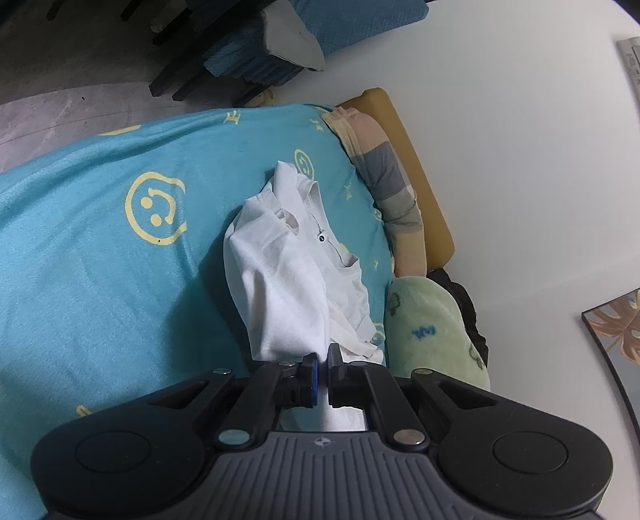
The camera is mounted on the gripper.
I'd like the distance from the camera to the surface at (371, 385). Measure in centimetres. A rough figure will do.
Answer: roughly 9 centimetres
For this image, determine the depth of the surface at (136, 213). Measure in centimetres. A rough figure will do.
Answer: roughly 22 centimetres
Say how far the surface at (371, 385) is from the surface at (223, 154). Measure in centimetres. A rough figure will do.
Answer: roughly 35 centimetres
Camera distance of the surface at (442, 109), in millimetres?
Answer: roughly 1087 millimetres
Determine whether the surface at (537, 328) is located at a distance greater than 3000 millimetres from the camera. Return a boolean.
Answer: false
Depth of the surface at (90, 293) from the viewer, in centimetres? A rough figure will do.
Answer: roughly 17 centimetres
